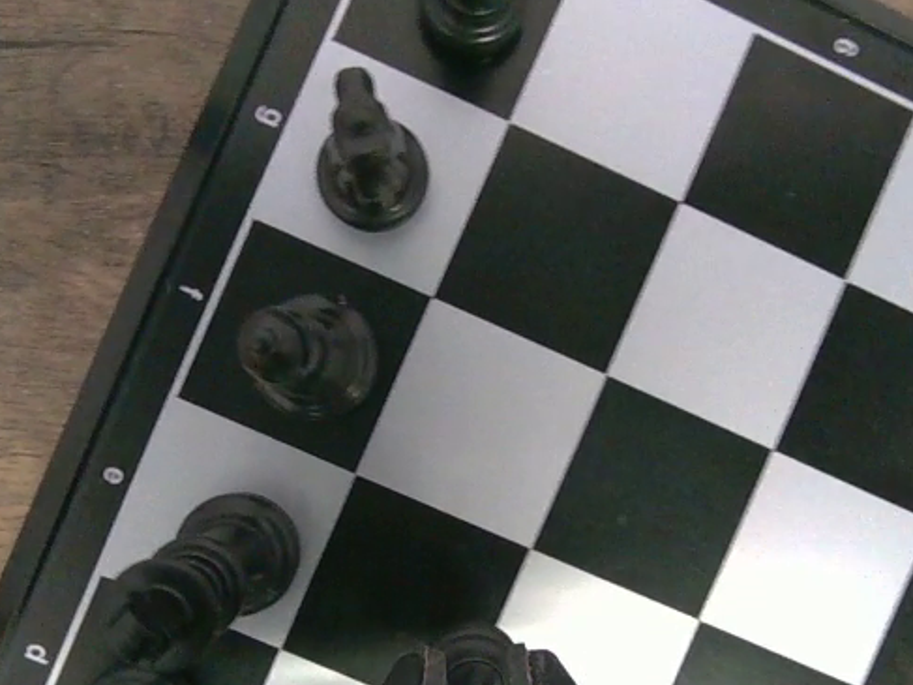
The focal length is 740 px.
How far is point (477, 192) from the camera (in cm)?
12.1
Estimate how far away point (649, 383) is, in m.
0.12
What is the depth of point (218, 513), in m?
0.11
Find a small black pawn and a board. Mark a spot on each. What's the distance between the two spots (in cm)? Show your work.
Small black pawn: at (469, 6), depth ≈ 11.2 cm
Board: at (711, 425), depth ≈ 12.4 cm
Gap in the image plane ≈ 7.6 cm
Depth gap = 12.4 − 11.2 = 1.2 cm
Distance = √(gap in the image plane² + depth gap²) = √(7.6² + 1.2²) = 7.7 cm
